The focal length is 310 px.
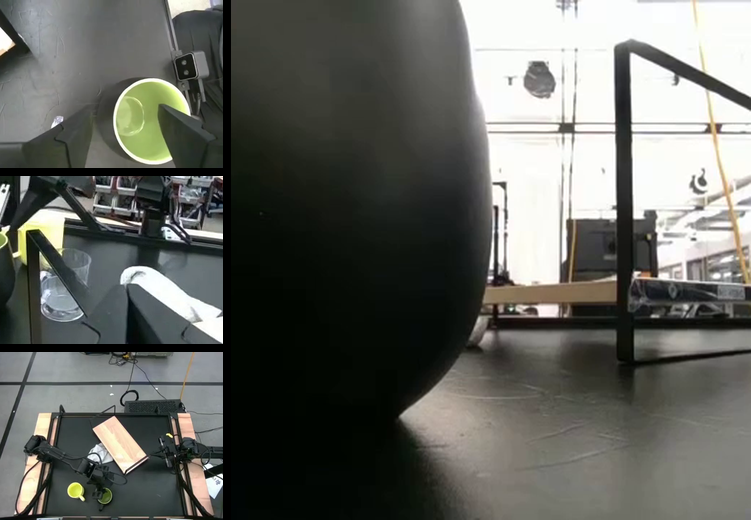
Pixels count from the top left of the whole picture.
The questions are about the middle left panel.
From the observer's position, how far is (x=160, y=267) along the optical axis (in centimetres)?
63.2

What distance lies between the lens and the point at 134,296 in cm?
9.4

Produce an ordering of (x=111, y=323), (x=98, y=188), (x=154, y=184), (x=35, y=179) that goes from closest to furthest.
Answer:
(x=111, y=323), (x=35, y=179), (x=154, y=184), (x=98, y=188)

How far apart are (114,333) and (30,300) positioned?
0.716 ft

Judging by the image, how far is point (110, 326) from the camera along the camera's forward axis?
7.3cm

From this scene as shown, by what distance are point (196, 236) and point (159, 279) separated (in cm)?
35.5

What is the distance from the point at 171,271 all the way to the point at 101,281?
0.15m

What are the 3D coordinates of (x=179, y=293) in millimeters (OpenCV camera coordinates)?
(97, 48, 457)

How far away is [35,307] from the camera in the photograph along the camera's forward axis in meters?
0.28

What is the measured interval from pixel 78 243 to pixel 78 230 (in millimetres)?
65

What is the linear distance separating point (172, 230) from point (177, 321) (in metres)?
0.70

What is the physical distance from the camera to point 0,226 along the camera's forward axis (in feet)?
2.39

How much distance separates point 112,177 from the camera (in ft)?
7.62

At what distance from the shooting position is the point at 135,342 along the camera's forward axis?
87 millimetres

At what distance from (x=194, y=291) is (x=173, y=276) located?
2.27 inches

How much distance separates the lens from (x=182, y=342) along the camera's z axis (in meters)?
0.07

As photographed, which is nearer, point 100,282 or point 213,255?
point 100,282

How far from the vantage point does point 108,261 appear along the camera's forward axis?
2.076 feet

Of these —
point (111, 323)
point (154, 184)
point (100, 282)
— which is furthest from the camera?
point (154, 184)

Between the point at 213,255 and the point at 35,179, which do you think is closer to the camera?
the point at 35,179

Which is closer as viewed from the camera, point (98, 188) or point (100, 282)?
point (100, 282)

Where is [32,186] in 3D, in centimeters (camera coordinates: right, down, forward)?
(-9.4, -8.7, 35.6)

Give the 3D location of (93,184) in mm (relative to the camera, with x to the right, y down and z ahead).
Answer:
(-22, -90, 366)
